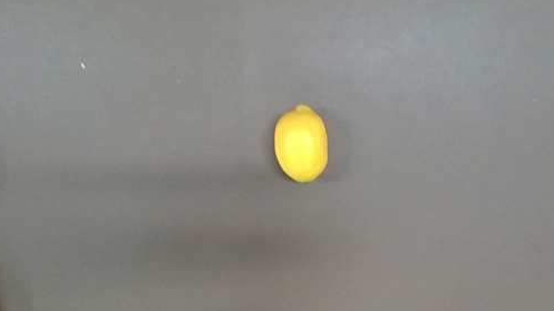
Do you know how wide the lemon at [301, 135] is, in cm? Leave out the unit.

6.0

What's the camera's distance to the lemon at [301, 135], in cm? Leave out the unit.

48.6

